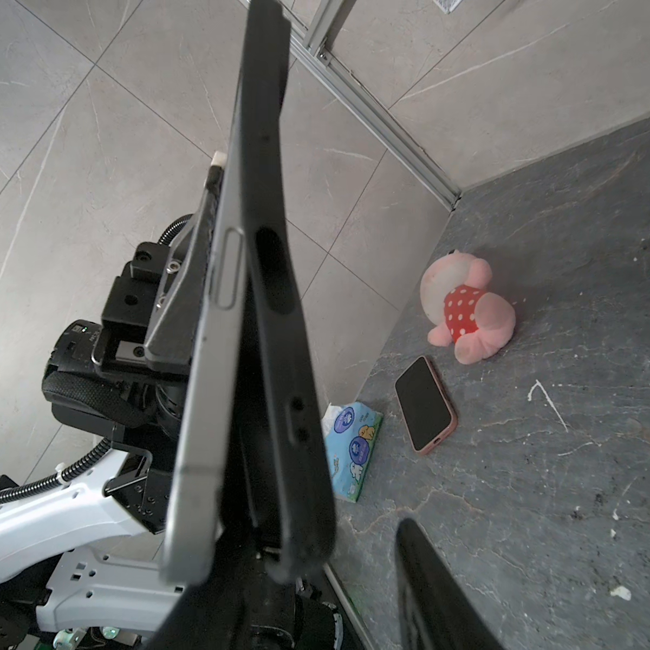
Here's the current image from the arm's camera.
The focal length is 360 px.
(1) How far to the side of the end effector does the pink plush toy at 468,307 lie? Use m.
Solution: 0.18m to the right, more or less.
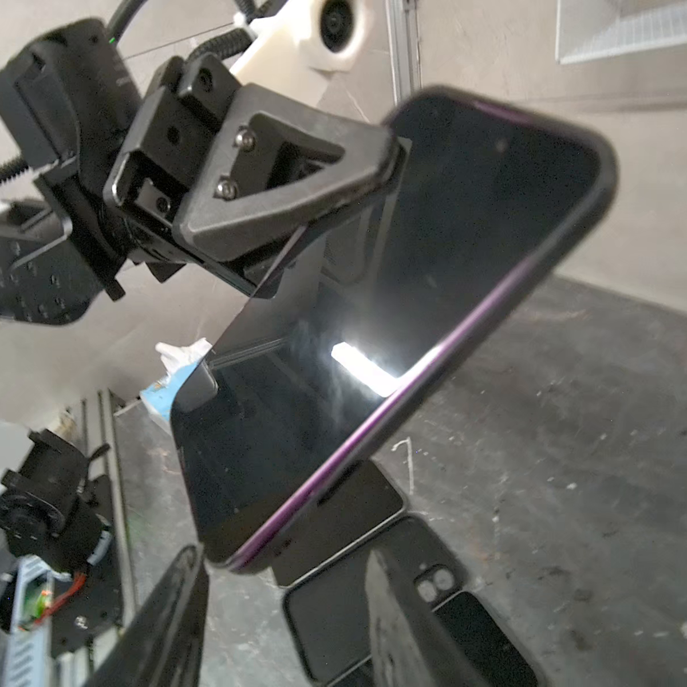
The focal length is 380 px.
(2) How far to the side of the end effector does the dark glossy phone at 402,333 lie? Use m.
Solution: 0.03m to the right, more or less.
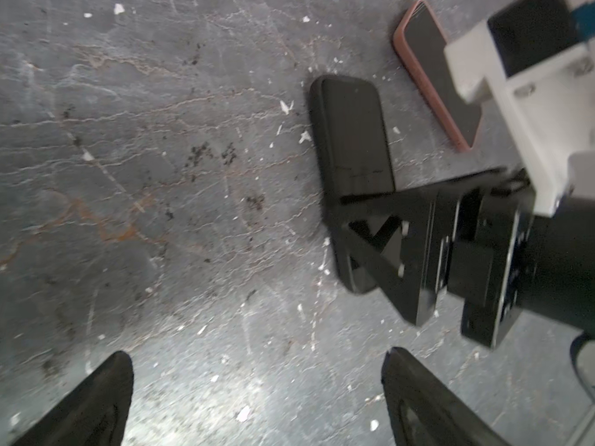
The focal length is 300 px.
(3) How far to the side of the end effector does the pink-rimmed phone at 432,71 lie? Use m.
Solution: 0.18m to the right, more or less.
